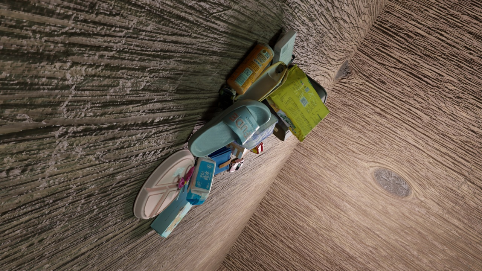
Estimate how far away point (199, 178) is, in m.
1.021
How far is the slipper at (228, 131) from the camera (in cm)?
93.2
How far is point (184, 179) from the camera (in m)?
1.000
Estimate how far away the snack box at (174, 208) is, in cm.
111.2
